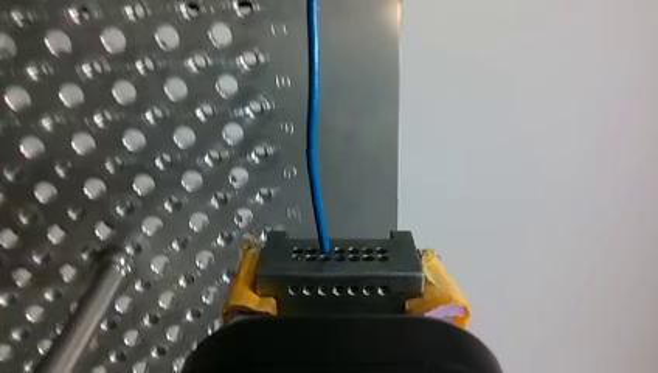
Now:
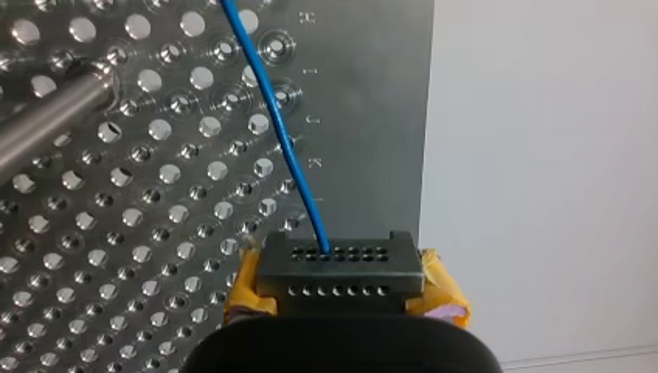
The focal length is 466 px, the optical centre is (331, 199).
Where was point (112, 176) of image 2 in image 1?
[125, 340]
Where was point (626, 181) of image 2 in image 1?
[574, 315]
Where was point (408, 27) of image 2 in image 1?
[377, 215]
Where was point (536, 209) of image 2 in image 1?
[497, 342]
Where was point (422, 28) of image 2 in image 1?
[389, 216]
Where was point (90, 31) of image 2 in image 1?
[112, 232]
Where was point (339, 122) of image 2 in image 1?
hidden
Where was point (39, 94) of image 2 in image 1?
[65, 280]
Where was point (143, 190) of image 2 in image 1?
[151, 350]
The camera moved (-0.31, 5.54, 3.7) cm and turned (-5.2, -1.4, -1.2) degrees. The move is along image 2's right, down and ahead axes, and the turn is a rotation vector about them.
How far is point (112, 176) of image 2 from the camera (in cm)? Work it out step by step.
In image 1: (125, 340)
Lens distortion: small
Corrected for the turn = (125, 340) rotated by (5.2, 1.4, 1.2) degrees = (140, 290)
Shift in y = 290 - 176 = 114 px
Pixels from centre = 290 - 199 = 91 px
Depth = (focal length · move down - pixels from centre · move ahead) / shift = (466 · 5.54 - 91 · 3.7) / 114 = (2581.64 - 336.7) / 114 = 2244.94 / 114 = 19.7 cm
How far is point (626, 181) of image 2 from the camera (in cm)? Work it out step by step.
In image 1: (574, 315)
Lens distortion: small
Corrected for the turn = (574, 315) rotated by (5.2, 1.4, 1.2) degrees = (582, 277)
Shift in y = 277 - 181 = 96 px
Pixels from centre = 277 - 199 = 78 px
Depth = (focal length · move down - pixels from centre · move ahead) / shift = (466 · 5.54 - 78 · 3.7) / 96 = (2581.64 - 288.6) / 96 = 2293.04 / 96 = 23.9 cm
